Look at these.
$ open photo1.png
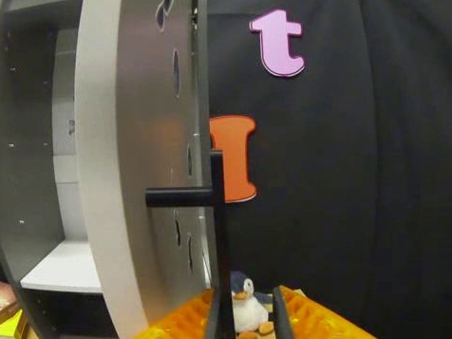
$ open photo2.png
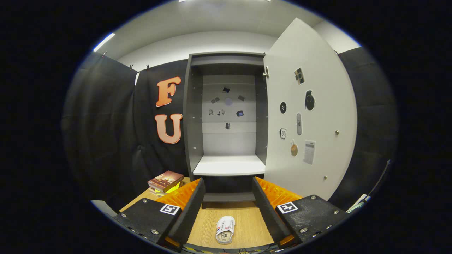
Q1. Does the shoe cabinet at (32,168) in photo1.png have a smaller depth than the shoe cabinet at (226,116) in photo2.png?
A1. yep

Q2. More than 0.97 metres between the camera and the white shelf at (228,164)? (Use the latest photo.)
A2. nope

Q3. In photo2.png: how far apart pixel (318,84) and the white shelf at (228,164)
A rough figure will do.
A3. ~0.52 metres

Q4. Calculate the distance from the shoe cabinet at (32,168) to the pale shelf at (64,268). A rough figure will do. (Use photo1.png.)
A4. ~0.24 metres

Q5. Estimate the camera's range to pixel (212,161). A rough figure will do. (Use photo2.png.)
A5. ~0.59 metres

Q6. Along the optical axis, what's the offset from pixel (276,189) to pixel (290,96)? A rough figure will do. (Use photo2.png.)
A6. ~0.19 metres

